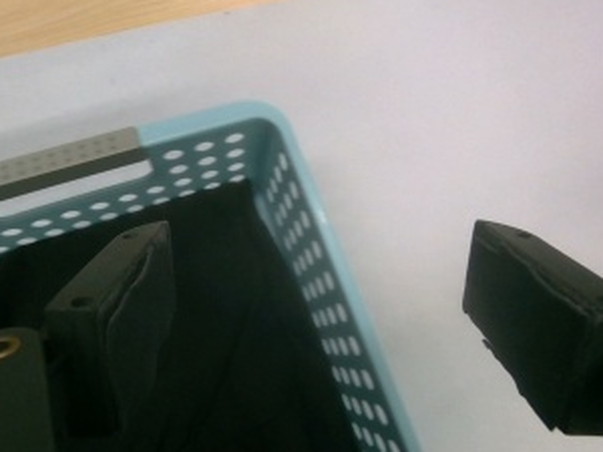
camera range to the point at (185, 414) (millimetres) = 225
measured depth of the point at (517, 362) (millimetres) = 86
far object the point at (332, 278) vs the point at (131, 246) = point at (332, 278)
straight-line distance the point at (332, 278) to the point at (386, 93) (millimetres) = 170
